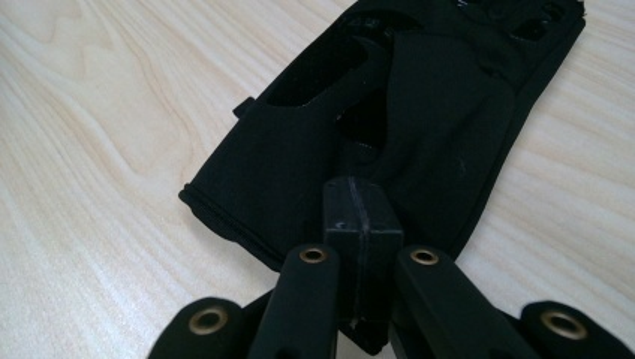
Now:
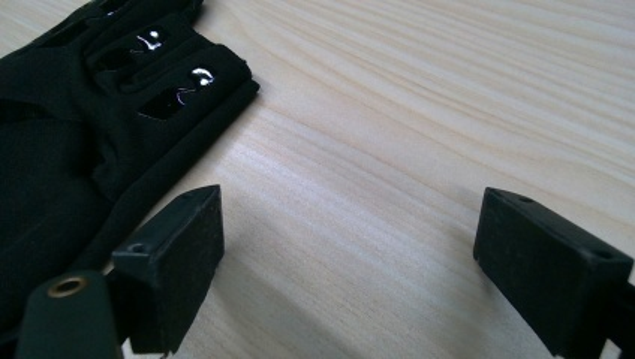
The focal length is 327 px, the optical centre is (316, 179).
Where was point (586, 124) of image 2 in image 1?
out of view
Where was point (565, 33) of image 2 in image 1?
out of view
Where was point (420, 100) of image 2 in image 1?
out of view
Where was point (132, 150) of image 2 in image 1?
moved
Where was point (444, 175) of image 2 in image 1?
out of view
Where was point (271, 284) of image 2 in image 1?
out of view
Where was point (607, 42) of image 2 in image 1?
out of view
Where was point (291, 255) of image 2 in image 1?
out of view
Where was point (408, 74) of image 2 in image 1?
out of view
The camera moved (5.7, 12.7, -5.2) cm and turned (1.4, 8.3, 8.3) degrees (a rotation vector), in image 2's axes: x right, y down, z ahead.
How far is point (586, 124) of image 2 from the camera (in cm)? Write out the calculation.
In image 1: out of view, so can't triangulate
Depth ≈ 12.9 cm
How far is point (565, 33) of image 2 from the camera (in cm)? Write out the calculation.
In image 1: out of view, so can't triangulate
Depth ≈ 15.4 cm
